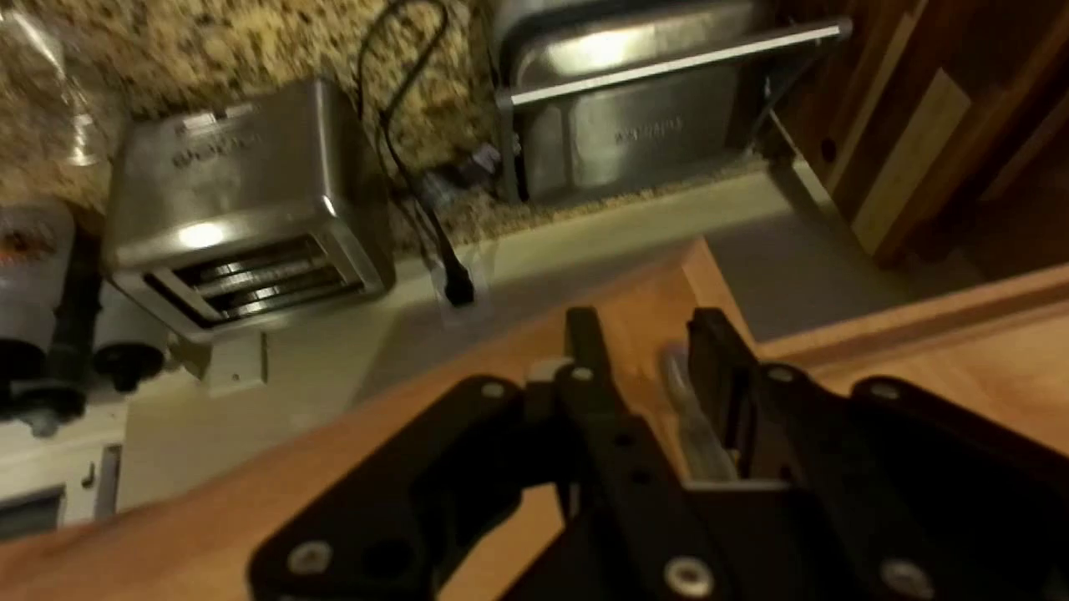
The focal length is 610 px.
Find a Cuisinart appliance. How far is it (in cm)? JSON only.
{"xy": [246, 232], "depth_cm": 58.9}
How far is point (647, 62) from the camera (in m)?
0.545
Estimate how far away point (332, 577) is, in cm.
7.7
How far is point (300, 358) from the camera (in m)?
0.772
